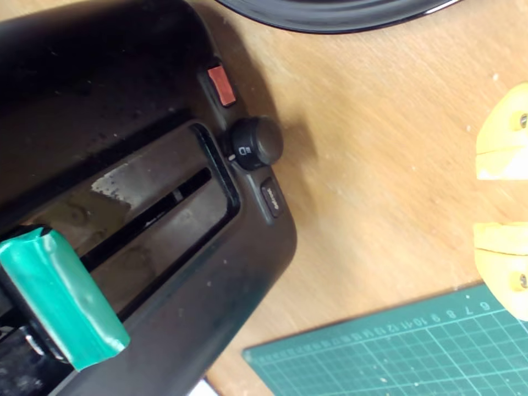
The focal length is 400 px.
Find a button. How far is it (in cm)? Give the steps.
Position in the image: (269, 188)
Edge pixels: (265, 181), (280, 212)
Size in the image = √((280 - 265)² + (212 - 181)²) = 34 px
Physical size ≈ 2.7 cm
Distance = focal length · physical size / size in the image = 400 · 2.7 / 34 = 31.8 cm
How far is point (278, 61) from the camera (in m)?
0.308
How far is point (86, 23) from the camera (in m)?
0.219
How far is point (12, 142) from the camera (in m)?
0.177
